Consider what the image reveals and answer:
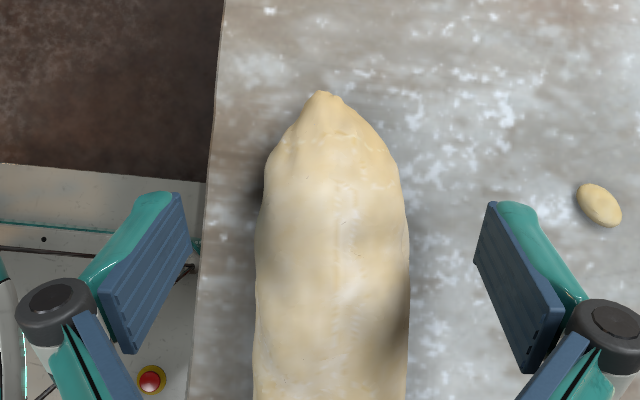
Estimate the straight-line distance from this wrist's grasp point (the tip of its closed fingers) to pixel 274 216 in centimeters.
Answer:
2.0

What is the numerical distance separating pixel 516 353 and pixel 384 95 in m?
0.115

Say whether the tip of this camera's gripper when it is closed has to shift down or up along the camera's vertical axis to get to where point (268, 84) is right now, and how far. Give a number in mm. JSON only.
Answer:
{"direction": "up", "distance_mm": 59}

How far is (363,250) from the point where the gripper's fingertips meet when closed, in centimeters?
1.6

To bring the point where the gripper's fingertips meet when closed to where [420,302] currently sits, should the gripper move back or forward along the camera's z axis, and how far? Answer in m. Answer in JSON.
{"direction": "forward", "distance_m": 0.040}

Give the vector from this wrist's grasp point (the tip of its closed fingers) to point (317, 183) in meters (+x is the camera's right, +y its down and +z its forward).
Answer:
(-0.004, -0.014, 0.000)

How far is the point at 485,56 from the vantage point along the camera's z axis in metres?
0.180

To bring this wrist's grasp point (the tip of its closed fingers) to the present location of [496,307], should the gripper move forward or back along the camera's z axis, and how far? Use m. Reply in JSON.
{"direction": "back", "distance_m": 0.019}

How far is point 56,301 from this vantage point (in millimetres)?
91

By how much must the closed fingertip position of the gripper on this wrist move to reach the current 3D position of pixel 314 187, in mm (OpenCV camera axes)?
(-5, -13, 0)

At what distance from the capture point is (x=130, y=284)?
0.102m

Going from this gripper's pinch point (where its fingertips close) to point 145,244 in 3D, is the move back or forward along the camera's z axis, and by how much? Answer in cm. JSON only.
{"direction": "back", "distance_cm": 2.5}

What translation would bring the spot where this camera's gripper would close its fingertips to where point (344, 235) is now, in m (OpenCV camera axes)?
(0.005, 0.004, 0.003)

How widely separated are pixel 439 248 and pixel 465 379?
57mm

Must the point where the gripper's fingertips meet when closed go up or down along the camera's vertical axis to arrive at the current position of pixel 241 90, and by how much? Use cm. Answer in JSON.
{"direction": "up", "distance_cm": 5.6}

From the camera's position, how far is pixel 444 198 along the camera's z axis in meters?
0.177

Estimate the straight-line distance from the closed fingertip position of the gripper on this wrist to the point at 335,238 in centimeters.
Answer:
0.5

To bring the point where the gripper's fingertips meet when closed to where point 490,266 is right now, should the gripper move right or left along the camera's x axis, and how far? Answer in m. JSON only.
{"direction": "right", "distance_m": 0.047}

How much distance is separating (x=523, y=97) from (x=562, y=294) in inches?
4.42

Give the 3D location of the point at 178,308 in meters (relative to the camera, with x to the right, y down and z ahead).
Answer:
(-0.231, 0.177, 0.669)
